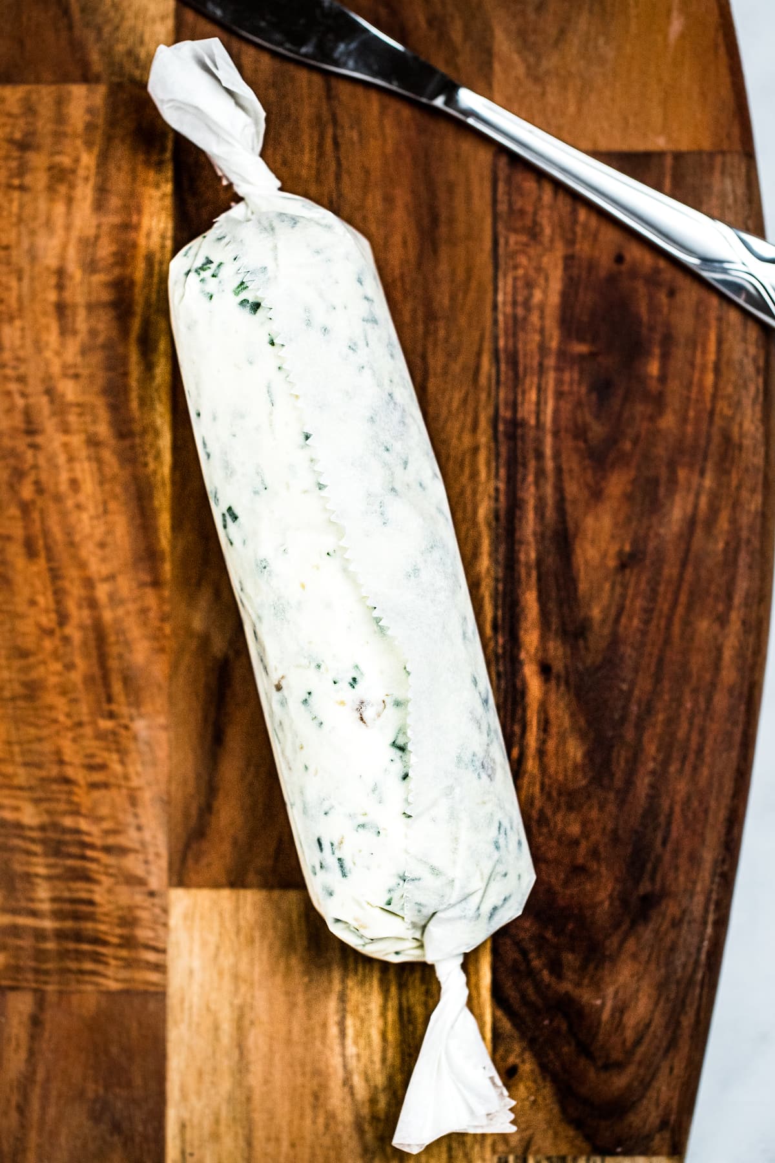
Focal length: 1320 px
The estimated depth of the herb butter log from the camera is 10.5 inches.
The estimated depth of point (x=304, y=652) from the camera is 10.6 inches.
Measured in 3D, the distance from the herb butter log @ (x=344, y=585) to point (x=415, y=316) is 2.8 inches.
